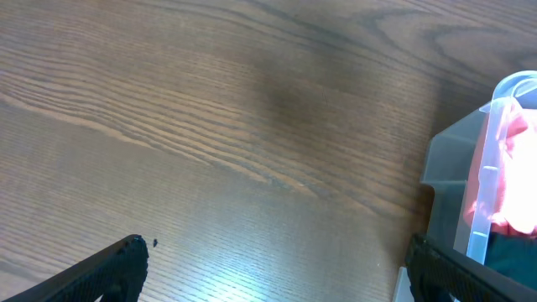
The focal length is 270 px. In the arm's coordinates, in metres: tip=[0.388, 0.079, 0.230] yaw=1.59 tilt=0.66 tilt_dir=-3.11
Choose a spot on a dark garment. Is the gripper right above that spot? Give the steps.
Dark garment: at (512, 251)
Spot straight below the gripper: (269, 218)
Error right in the picture ≈ 0.175 m
Error up in the picture ≈ -0.014 m
Picture right, in the arm's axes = (cos(yaw), sin(yaw)) = (cos(1.59), sin(1.59)) = (-0.019, 1.000)
Picture up, in the arm's axes = (-sin(yaw), cos(yaw)) = (-1.000, -0.019)
Move = error right * picture right + error up * picture up = 0.175 * (-0.019, 1.000) + (-0.014) * (-1.000, -0.019) = (0.011, 0.175) m
New position = tip + move = (0.388, 0.079) + (0.011, 0.175) = (0.399, 0.254) m
Length of the move = sqrt(0.011^2 + 0.175^2) = 0.175 m
Lined up (within 0.02 m)? 0.175 >= 0.02, so no
